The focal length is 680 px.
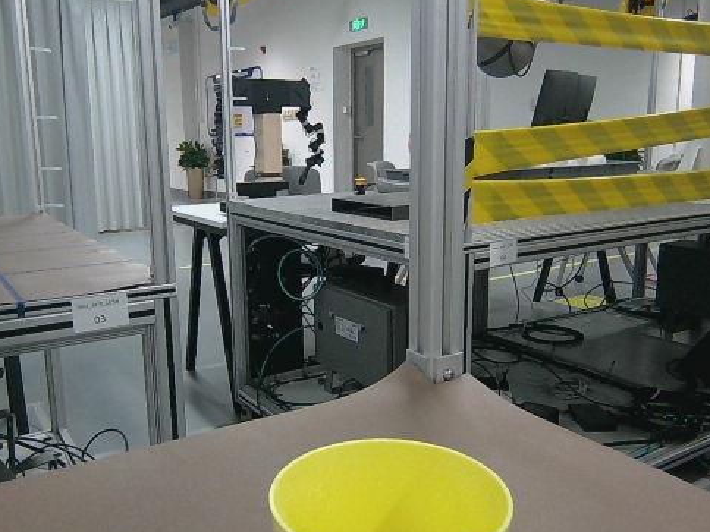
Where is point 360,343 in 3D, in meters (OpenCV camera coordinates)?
(0.017, 0.260, 2.277)

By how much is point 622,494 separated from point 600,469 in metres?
0.029

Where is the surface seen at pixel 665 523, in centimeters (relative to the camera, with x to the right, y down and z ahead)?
(16.2, 13.5, 36.4)

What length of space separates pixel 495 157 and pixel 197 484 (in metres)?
1.193

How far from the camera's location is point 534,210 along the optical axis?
5.129 ft

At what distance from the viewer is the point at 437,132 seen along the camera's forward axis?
497 mm

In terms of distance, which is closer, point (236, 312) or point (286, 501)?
point (286, 501)

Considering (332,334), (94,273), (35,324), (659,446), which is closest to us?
(35,324)

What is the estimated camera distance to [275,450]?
1.459 feet

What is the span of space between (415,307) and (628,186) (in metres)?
1.382

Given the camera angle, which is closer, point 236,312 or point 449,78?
point 449,78

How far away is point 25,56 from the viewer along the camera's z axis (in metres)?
1.969

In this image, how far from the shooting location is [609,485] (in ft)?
1.320

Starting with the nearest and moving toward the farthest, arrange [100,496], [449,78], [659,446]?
1. [100,496]
2. [449,78]
3. [659,446]

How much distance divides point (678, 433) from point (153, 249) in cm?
178.8

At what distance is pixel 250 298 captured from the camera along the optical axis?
258.2 cm

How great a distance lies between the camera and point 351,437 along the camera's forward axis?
462 mm

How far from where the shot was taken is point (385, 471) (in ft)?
0.872

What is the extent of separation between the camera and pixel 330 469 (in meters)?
0.259

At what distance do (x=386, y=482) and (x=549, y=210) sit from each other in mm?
1410

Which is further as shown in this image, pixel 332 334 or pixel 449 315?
pixel 332 334

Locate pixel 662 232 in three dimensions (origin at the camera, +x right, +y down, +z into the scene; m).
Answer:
(0.783, -0.086, 1.781)

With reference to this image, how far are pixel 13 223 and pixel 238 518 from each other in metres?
1.768
